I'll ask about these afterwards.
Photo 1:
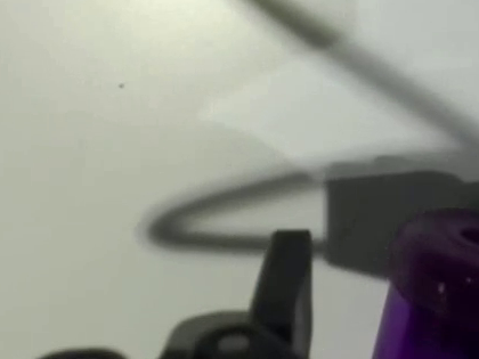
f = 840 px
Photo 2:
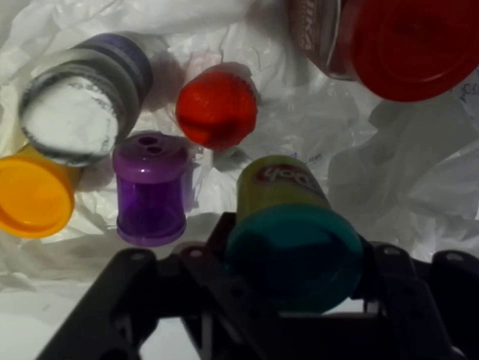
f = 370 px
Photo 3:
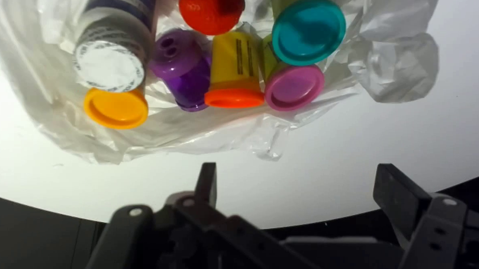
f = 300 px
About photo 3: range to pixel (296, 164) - 48.8 cm.
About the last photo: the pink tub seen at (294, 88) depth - 24.1 cm.
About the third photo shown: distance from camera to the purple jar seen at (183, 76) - 24.4 cm.
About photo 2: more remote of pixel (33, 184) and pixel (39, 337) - Pixel (39, 337).
